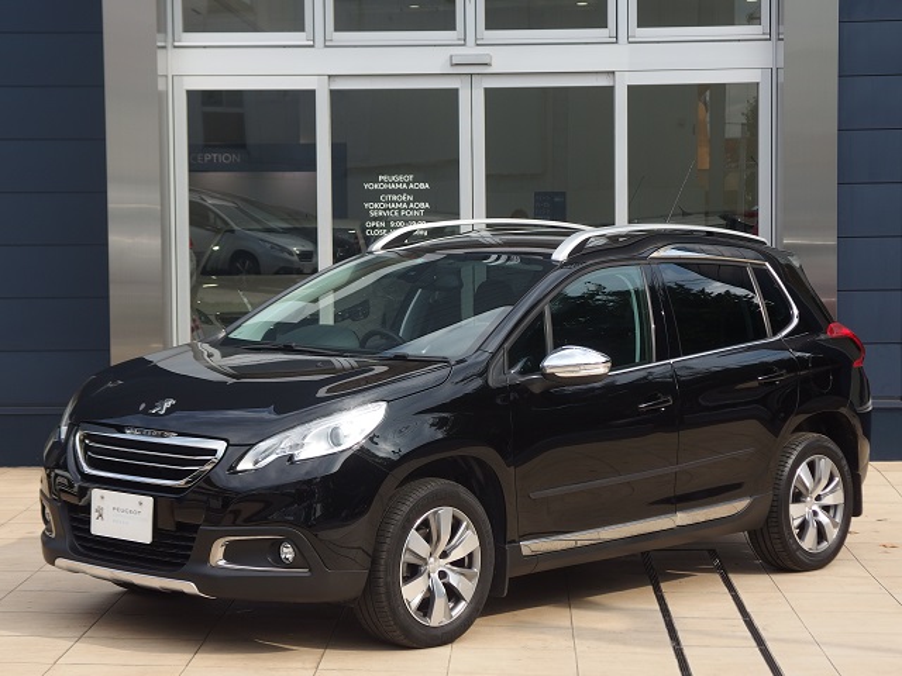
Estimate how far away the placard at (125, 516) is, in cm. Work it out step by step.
Edges: (90, 516), (153, 516)
Actual size ~ 22.8 cm
Apparent size = 153 - 90 = 63 px
Focal length ~ 2210 px
Depth = focal length * actual size / apparent size = 2210 * 22.8 / 63 = 799.8 cm
